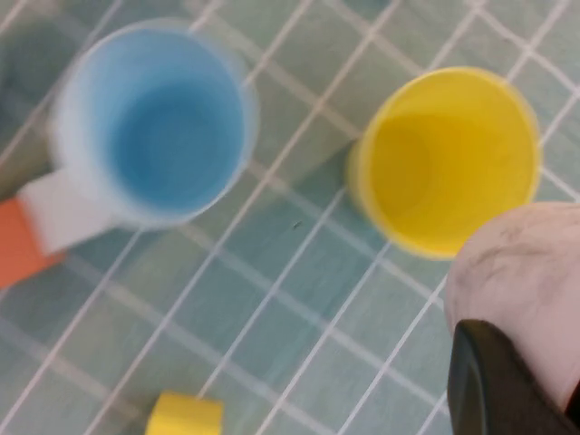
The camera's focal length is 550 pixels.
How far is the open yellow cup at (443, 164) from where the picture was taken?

31.5 cm

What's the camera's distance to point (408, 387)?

33.7 cm

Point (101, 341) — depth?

32.0 cm

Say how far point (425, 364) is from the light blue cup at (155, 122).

21.3 cm

